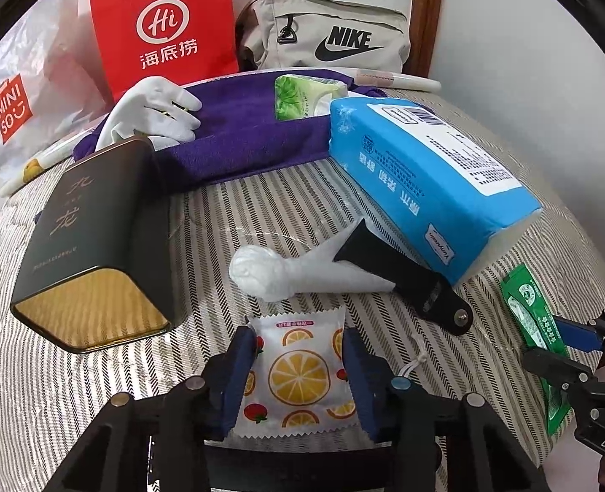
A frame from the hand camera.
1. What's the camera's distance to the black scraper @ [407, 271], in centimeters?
13.7 cm.
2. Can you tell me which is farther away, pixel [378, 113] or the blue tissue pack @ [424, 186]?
Pixel [378, 113].
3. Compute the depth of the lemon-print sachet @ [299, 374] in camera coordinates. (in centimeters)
10.4 cm.
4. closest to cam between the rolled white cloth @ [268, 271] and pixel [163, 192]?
The rolled white cloth @ [268, 271].
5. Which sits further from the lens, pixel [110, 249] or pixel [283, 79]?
Pixel [283, 79].
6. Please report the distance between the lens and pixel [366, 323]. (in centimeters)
12.8 cm.
